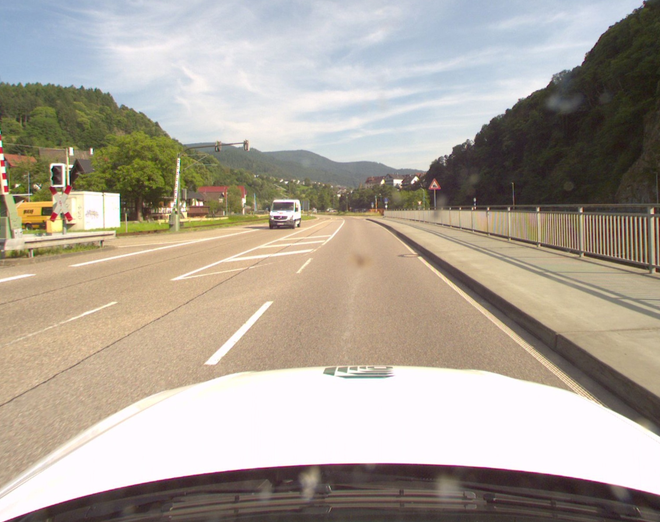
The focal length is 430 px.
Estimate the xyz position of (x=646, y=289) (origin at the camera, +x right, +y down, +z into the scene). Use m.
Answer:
(4.66, 0.40, 6.11)

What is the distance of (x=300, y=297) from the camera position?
24.6ft

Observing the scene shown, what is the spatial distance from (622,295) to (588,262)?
10.6ft

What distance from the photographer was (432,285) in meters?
8.29

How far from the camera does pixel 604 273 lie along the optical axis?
7.47 metres

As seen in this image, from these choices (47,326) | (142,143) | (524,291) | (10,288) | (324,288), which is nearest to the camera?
(47,326)

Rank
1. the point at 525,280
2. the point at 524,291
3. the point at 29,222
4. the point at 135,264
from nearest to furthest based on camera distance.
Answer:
the point at 524,291 < the point at 525,280 < the point at 135,264 < the point at 29,222

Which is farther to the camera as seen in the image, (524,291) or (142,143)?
(142,143)

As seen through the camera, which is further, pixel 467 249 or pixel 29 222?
pixel 29 222

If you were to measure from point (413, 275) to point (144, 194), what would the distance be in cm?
5611

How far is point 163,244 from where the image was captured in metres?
19.0

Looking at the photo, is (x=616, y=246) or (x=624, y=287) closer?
(x=624, y=287)

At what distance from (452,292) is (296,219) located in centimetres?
2670

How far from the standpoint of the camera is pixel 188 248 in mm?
16825

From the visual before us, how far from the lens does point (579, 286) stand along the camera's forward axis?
6616 mm

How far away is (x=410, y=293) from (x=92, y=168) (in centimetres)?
5844

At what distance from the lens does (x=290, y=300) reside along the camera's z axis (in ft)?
23.9

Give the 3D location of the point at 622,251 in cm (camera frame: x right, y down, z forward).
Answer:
(573, -19, 808)

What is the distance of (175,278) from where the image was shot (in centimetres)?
982

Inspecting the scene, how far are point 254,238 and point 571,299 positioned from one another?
18038 mm

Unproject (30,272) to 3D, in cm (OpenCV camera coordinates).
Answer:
(-739, 21, 1109)

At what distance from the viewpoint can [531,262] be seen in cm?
916

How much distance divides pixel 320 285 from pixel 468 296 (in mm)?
2947
